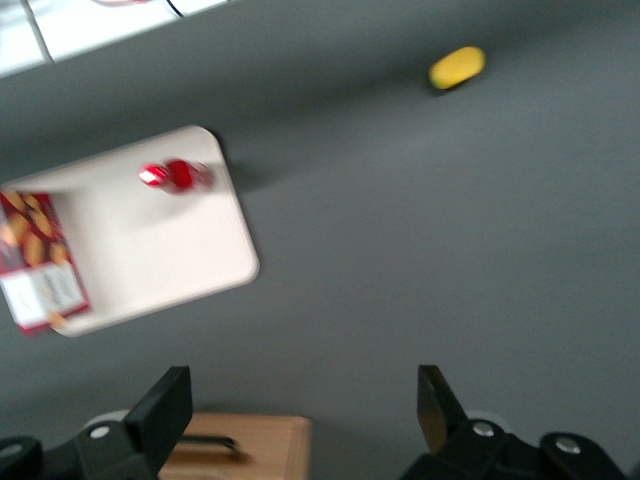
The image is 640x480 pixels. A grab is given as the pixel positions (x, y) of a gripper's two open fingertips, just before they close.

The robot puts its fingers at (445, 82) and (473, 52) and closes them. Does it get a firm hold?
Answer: No

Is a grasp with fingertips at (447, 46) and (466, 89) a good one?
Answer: Yes

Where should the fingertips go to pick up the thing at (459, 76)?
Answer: [[445, 51], [460, 89]]

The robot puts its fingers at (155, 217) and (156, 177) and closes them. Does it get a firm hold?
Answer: No

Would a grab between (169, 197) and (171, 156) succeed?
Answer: Yes

